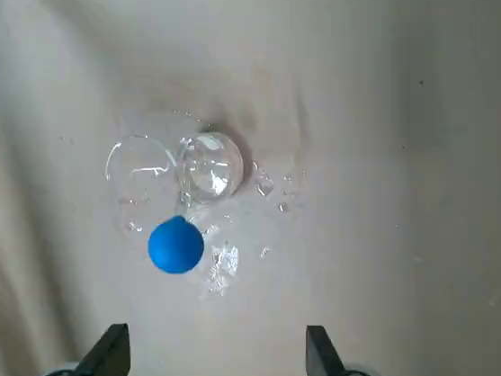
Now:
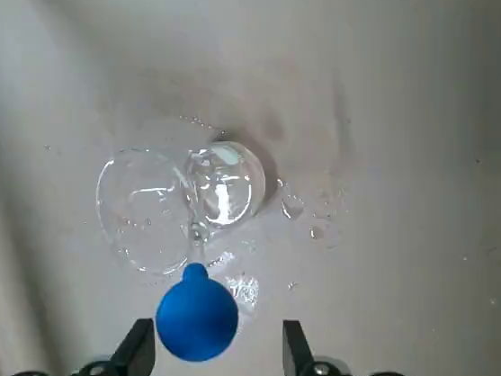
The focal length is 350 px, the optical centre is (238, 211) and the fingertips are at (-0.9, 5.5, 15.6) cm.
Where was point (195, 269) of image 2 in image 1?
[176, 217]
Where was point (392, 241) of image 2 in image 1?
[342, 212]
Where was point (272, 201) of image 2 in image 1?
[248, 181]
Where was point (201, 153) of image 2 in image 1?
[190, 141]
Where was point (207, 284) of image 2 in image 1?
[183, 224]
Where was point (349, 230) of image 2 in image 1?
[309, 204]
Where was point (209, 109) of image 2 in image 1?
[197, 105]
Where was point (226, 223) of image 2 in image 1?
[210, 199]
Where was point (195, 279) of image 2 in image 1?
[175, 221]
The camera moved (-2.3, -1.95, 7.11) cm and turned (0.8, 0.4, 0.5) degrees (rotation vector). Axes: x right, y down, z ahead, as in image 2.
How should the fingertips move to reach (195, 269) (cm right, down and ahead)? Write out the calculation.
Match in image 1: (176, 217)
Lens distortion: small
Corrected for the turn = (176, 217) rotated by (-0.8, -0.4, -0.5) degrees = (174, 222)
Disparity in y = 222 − 269 = -47 px
Pixels from centre = 222 − 211 = 11 px
Depth = (focal length × move down − pixels from centre × move ahead) ÷ disparity = (350 × (-1.95) − 11 × 7.11) ÷ (-47) = (-682.5 − 78.21) ÷ (-47) = -760.71 ÷ (-47) = 16.2 cm
Right of the camera = (x − centre x) × depth ÷ focal length = (195 − 238) × 16.2 ÷ 350 = -2.0 cm
Down from the camera = (y − centre y) × depth ÷ focal length = (269 − 211) × 16.2 ÷ 350 = 2.7 cm
Offset = (right, down, depth) − fingertips = (-2.0, 2.7, 16.2) − (-0.9, 5.5, 15.6) = (-1.1, -2.8, 0.6) cm
Would closing now pinch that exact spot? no
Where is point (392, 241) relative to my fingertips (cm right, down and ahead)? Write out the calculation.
Match in image 1: (342, 212)
Lens distortion: small
Corrected for the turn = (342, 212) rotated by (-0.8, -0.4, -0.5) degrees = (339, 216)
Disparity in x = 339 − 392 = -53 px
Pixels from centre = 339 − 238 = 101 px
Depth = (focal length × move right − pixels from centre × move ahead) ÷ disparity = (350 × (-2.3) − 101 × 7.11) ÷ (-53) = (-805 − 718.11) ÷ (-53) = -1523.11 ÷ (-53) = 28.7 cm
Right of the camera = (x − centre x) × depth ÷ focal length = (392 − 238) × 28.7 ÷ 350 = 12.6 cm
Down from the camera = (y − centre y) × depth ÷ focal length = (241 − 211) × 28.7 ÷ 350 = 2.5 cm
Offset = (right, down, depth) − fingertips = (12.6, 2.5, 28.7) − (-0.9, 5.5, 15.6) = (13.5, -3.0, 13.1) cm
Would closing now pinch that exact spot? no
